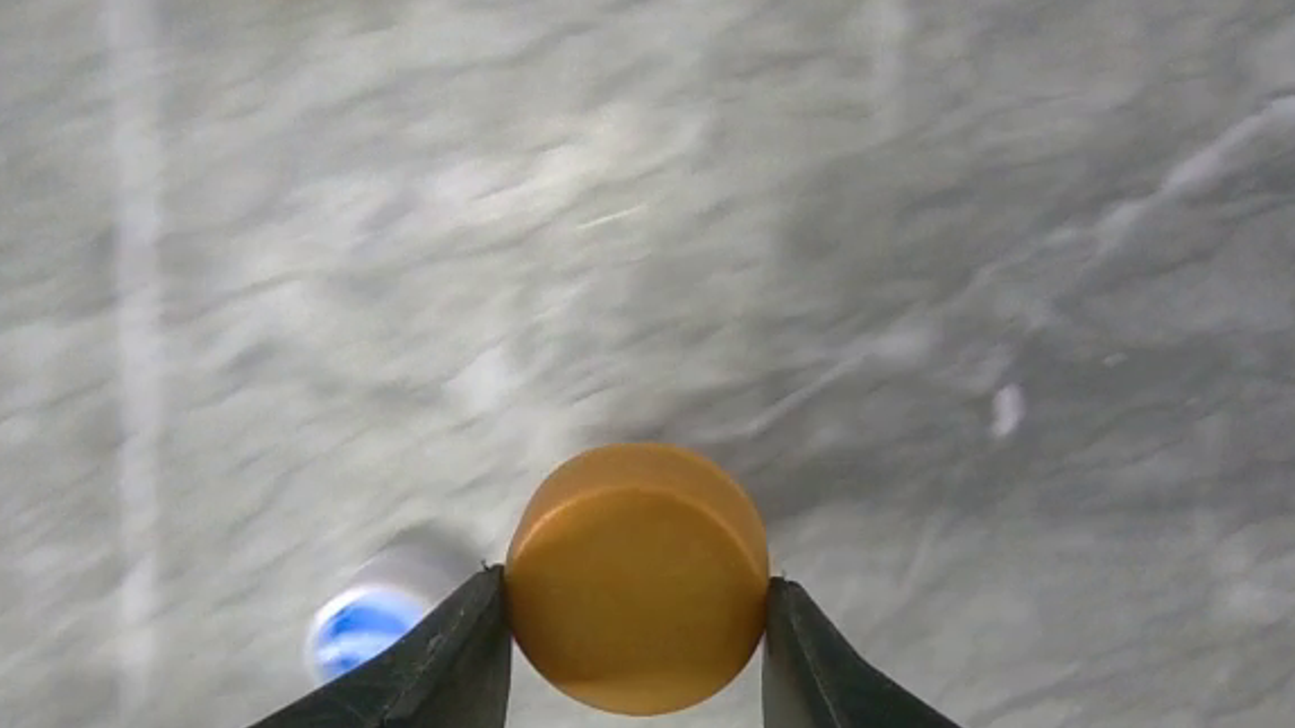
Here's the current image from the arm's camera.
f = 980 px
Which way would you flick the orange cap at pixel (640, 564), right or left from the camera's view, to shrink its gap to the bottle at pixel (414, 570)? -> Left
On a mirror-reversed display of this view, which side of the bottle at pixel (414, 570) would the orange cap at pixel (640, 564) show up on, right or left? -> Left
